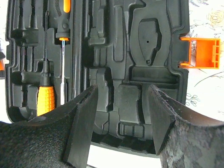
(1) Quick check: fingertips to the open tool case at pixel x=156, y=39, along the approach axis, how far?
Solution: Around 7.7 centimetres forward.
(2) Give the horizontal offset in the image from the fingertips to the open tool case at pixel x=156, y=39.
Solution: Roughly 4.1 centimetres to the right.
